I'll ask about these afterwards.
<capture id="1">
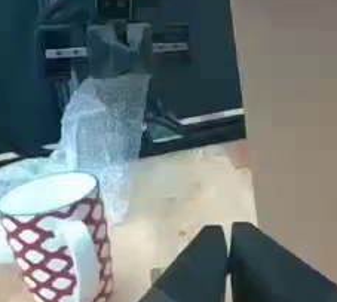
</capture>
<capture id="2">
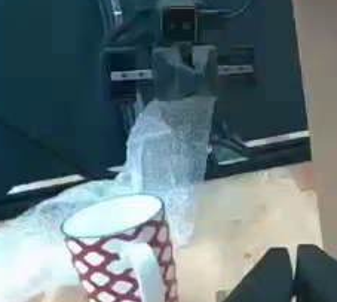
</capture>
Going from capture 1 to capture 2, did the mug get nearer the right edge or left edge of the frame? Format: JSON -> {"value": "right edge"}
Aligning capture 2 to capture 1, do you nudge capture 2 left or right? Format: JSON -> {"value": "left"}
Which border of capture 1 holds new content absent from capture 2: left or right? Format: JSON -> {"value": "right"}
